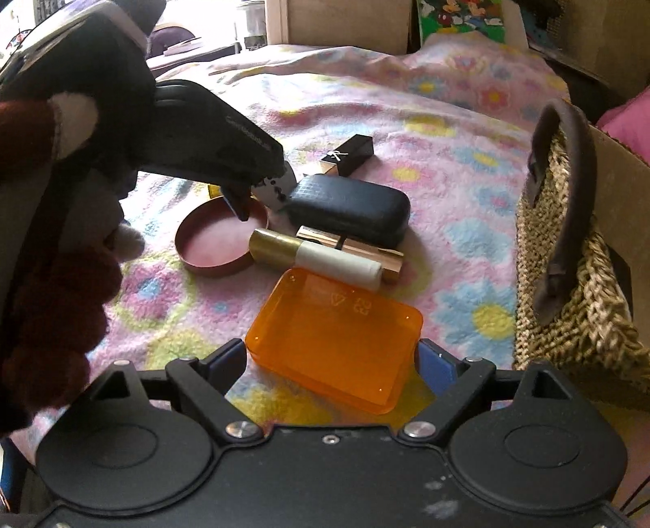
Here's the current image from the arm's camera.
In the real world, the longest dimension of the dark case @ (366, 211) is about 8.4 centimeters.
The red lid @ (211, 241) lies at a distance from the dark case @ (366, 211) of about 11.9 centimeters.
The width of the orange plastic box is 7.7 centimeters.
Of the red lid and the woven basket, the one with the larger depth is the red lid.
